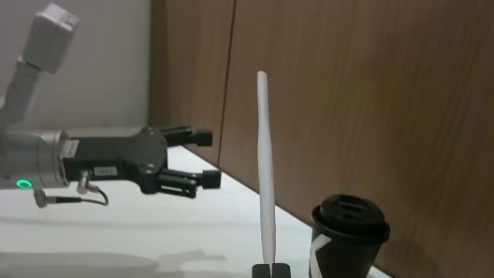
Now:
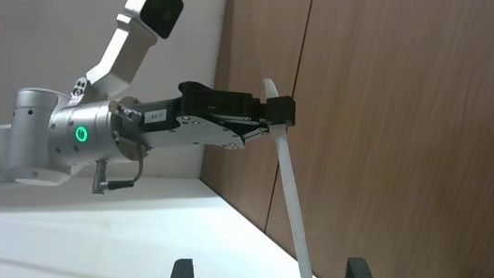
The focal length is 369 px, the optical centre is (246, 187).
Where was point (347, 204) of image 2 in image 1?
[292, 126]
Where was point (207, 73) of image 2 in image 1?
[140, 9]
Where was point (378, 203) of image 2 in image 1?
[321, 120]
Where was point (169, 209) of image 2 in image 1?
hidden
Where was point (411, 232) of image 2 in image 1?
[352, 143]
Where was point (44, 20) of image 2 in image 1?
out of view
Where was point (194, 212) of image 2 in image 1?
hidden
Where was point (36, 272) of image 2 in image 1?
out of view
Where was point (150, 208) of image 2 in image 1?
hidden
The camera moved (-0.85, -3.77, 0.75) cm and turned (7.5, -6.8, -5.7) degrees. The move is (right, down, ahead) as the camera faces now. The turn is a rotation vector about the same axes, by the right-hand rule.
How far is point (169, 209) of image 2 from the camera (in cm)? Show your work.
Same point in image 1: hidden, so can't triangulate
Depth ≈ 83.5 cm
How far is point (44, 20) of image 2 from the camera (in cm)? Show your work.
Same point in image 1: out of view, so can't triangulate
Depth ≈ 80.6 cm
